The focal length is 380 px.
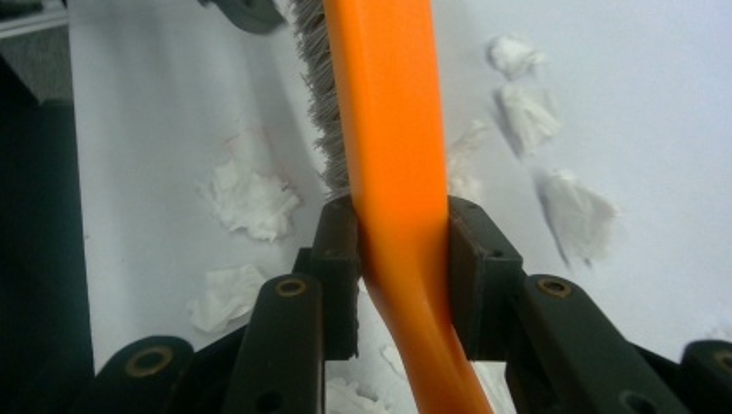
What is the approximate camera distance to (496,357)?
0.260ft

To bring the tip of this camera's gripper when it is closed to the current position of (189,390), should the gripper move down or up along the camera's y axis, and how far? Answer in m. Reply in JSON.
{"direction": "down", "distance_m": 0.019}

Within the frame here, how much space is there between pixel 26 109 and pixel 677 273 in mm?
402

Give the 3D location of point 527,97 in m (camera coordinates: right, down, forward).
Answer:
(0.100, -0.068, 0.229)

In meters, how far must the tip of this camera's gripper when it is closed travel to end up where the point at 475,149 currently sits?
0.129

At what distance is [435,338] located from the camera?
9.2cm

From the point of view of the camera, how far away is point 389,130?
0.087 meters

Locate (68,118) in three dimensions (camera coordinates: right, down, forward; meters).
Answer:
(-0.188, -0.057, 0.236)

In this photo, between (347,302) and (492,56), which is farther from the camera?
(492,56)

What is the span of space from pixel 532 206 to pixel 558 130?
5.3 centimetres

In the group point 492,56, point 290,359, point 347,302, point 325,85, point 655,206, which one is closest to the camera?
point 290,359

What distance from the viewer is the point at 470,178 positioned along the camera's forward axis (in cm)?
21.0

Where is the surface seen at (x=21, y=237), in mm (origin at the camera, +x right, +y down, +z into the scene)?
(-193, 16, 209)

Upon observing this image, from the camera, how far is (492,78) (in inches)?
9.30

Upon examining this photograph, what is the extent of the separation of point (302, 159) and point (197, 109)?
7.4 cm

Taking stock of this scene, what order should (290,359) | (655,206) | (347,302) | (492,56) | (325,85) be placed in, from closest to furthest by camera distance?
1. (290,359)
2. (347,302)
3. (325,85)
4. (655,206)
5. (492,56)

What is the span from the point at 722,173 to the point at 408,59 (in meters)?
0.238

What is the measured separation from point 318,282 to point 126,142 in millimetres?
203

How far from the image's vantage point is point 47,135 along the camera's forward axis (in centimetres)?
23.4

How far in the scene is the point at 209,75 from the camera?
234mm

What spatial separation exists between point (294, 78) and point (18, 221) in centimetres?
17.9

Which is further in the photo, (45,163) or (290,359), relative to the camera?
(45,163)

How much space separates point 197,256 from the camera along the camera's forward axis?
0.647 feet

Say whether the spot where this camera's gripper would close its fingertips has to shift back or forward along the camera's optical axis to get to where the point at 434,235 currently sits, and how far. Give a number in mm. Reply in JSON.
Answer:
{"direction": "back", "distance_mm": 21}

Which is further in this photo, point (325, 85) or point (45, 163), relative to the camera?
point (45, 163)

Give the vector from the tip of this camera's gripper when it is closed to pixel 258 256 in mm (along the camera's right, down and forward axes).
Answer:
(-65, 17, 85)

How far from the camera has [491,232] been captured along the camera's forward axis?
0.085 metres
